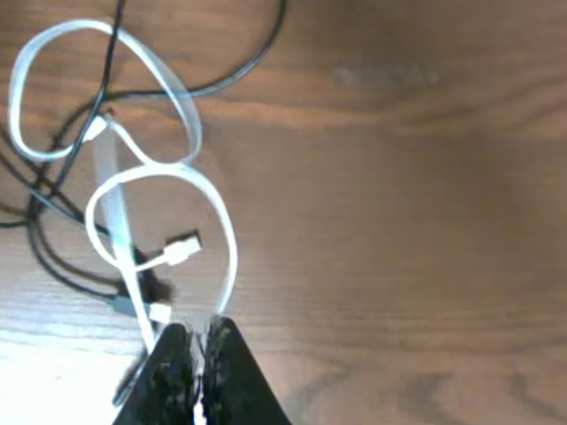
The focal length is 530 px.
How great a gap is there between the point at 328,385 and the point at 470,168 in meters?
0.197

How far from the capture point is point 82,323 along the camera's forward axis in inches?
14.70

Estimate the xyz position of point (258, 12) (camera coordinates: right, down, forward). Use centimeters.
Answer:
(-2.0, -15.4, 40.1)

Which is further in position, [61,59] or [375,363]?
[375,363]

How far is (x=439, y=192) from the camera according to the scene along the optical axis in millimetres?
431

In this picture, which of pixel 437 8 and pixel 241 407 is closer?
pixel 241 407

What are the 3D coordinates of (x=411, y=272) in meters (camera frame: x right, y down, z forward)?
(0.094, 0.045, 0.426)

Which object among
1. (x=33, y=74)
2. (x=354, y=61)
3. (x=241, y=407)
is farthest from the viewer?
(x=354, y=61)

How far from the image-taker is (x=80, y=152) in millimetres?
373

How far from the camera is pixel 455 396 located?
1.420 ft

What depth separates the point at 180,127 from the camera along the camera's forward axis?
15.30 inches

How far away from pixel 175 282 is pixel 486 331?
239mm

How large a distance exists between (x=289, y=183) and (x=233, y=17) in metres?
0.134

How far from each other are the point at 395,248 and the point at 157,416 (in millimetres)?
370

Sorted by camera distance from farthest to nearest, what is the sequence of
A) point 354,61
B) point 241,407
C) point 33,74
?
1. point 354,61
2. point 33,74
3. point 241,407

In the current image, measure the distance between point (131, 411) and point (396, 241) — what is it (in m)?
0.374

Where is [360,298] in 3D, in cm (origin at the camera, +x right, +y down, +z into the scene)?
(5.5, 6.4, 41.8)

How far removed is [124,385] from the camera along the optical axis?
0.380 m

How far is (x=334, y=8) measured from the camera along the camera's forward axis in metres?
0.414

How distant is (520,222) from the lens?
1.458 feet

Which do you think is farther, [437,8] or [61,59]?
[437,8]

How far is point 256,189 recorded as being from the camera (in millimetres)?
401

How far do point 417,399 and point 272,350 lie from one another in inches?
4.55
